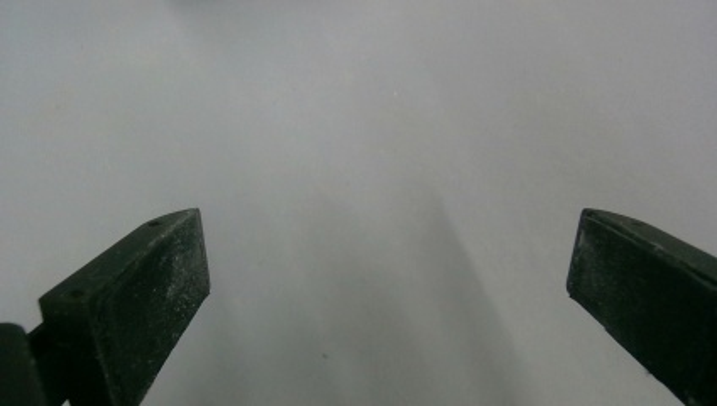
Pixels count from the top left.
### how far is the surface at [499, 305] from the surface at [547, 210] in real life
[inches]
1.6

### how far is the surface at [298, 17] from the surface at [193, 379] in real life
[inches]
5.9

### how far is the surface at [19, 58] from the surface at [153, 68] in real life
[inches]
2.2

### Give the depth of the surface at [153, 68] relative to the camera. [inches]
6.0

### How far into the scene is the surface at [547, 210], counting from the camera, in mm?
143

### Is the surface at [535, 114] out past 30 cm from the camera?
No

